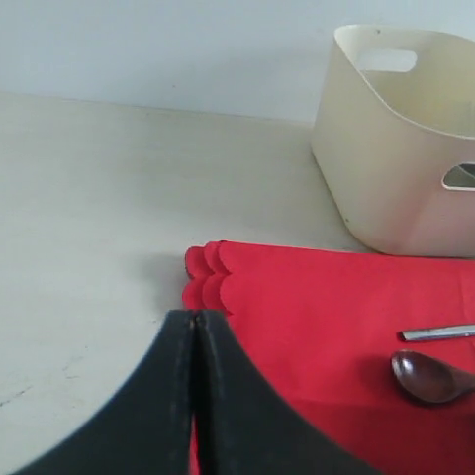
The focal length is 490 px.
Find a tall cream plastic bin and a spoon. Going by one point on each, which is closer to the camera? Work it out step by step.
Tall cream plastic bin: pixel (392, 129), depth ≈ 41.0 cm
Spoon: pixel (429, 380), depth ≈ 36.5 cm
Comparison: 36.5 < 41.0
Closer: spoon
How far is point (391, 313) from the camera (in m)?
0.42
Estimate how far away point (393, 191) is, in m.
0.43
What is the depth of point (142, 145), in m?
0.60
